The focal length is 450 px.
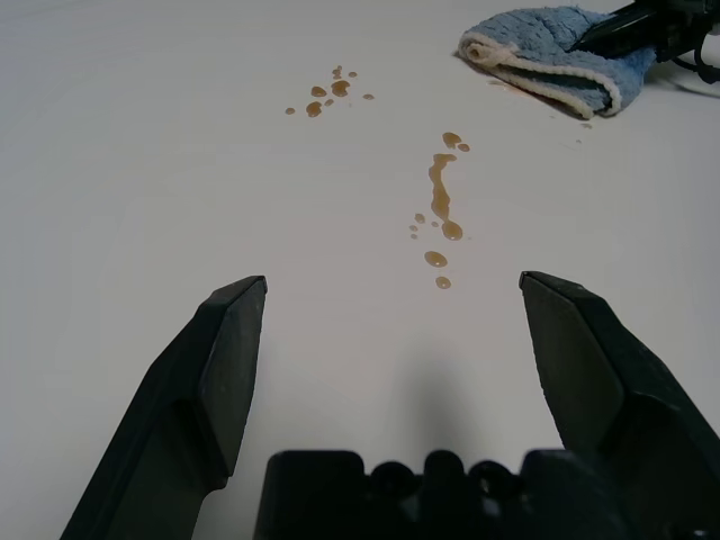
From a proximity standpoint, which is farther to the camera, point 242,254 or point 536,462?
point 242,254

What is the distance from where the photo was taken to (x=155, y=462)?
2.86 inches

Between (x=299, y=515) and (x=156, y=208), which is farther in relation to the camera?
(x=156, y=208)

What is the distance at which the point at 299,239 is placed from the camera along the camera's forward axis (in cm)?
22.7

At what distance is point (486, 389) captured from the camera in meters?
0.183

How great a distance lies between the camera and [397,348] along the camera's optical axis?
19.1cm

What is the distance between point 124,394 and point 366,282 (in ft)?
0.363

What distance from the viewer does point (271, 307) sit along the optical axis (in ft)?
0.647

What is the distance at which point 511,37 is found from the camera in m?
0.370

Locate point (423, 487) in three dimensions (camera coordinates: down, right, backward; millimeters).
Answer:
(30, 9, -61)

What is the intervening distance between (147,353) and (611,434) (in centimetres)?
16.1

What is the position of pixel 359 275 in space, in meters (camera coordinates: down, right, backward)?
(0.002, 0.000, -0.217)

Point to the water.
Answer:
(441, 191)

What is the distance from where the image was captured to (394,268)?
8.75 inches

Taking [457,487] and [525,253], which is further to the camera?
[525,253]

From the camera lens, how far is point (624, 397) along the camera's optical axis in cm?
7.7

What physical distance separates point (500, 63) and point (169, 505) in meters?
0.405

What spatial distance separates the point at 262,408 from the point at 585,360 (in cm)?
11.7
